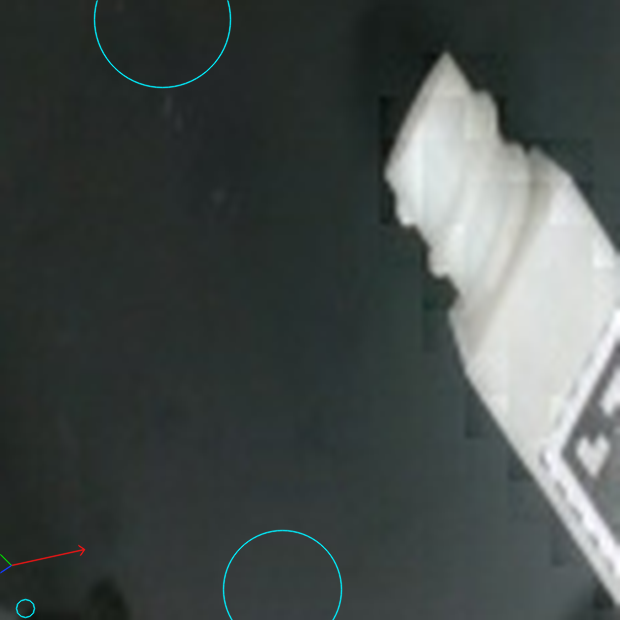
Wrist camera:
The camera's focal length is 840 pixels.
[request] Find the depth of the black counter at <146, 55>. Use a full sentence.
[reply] The range from the camera to the black counter at <146, 55> is 18.9 centimetres.
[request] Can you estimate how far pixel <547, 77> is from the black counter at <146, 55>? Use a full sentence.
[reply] The direct distance between the black counter at <146, 55> and pixel <547, 77> works out to 8.9 centimetres.
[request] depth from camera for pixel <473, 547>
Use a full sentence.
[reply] Pixel <473, 547> sits 19.9 centimetres from the camera.
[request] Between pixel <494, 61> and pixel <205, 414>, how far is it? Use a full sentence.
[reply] The direct distance between pixel <205, 414> and pixel <494, 61> works out to 7.9 centimetres.
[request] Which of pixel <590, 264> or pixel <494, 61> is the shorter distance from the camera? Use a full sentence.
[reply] Out of pixel <590, 264> and pixel <494, 61>, closest to the camera is pixel <590, 264>.
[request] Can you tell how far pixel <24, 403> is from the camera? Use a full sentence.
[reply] Along the camera's viewing axis, pixel <24, 403> is 19.9 centimetres out.
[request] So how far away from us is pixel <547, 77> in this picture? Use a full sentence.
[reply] In this image, the depth of pixel <547, 77> is roughly 18.6 centimetres.
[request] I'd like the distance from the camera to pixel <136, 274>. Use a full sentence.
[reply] Pixel <136, 274> sits 19.5 centimetres from the camera.
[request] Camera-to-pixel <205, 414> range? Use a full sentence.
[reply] The range from the camera to pixel <205, 414> is 19.8 centimetres.
